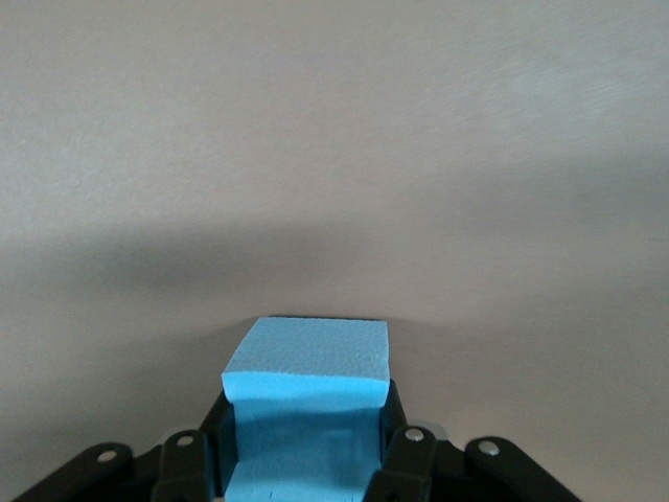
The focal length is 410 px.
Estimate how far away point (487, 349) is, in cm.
19.2
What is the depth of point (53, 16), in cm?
17.2
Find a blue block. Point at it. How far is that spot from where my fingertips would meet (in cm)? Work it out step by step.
Where the fingertips would meet: pixel (310, 399), depth ≈ 16.4 cm
Blue block: pixel (305, 381), depth ≈ 13.4 cm
Ahead = object depth − fingertip depth = 13.4 − 16.4 = -3.0 cm
Right of the fingertips ≈ 0.0 cm
Down from the fingertips ≈ -1.7 cm
Total distance = √(ahead² + right² + down²) = √((-3.0)² + 0.0² + (-1.7)²) = 3.4 cm
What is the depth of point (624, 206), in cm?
17.6
